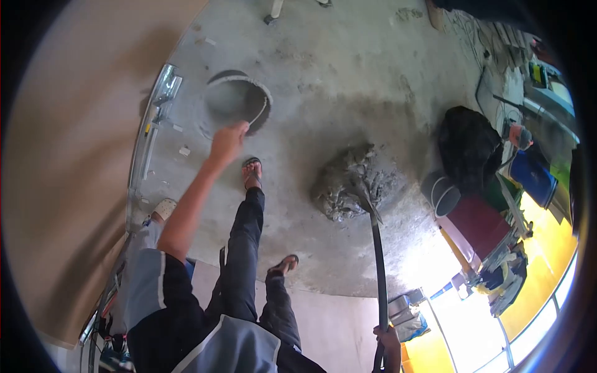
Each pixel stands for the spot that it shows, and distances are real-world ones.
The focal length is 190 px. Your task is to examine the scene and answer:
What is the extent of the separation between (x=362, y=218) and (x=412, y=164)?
0.491 m

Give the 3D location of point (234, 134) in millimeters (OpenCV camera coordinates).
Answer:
(-140, -142, 434)

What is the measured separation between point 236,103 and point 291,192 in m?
0.566

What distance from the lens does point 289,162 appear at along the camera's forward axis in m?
0.953

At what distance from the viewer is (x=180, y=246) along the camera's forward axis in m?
0.332

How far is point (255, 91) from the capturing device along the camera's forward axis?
0.636 m

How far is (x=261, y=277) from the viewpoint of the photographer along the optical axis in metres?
1.428

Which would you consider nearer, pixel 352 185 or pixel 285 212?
pixel 352 185

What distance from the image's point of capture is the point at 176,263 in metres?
0.251

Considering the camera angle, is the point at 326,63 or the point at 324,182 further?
the point at 324,182

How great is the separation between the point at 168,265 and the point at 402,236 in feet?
5.371

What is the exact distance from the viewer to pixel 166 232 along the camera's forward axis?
32.9cm

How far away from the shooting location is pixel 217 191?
1043mm

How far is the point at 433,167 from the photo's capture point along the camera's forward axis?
1.033 metres

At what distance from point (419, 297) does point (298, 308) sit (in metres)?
1.988

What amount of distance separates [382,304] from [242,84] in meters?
0.942

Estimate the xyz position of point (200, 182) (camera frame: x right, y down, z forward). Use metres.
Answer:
(-0.212, -0.024, 0.406)

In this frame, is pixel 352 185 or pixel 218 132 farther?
pixel 352 185

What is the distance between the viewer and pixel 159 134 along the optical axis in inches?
29.49

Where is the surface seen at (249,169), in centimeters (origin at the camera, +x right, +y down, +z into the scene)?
(-21.0, -11.3, 91.8)

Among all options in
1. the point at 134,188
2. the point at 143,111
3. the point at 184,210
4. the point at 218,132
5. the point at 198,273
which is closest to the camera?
the point at 184,210

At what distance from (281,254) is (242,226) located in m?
0.721

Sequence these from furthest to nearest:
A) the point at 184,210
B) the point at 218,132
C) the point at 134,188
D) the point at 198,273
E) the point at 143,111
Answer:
1. the point at 198,273
2. the point at 134,188
3. the point at 143,111
4. the point at 218,132
5. the point at 184,210
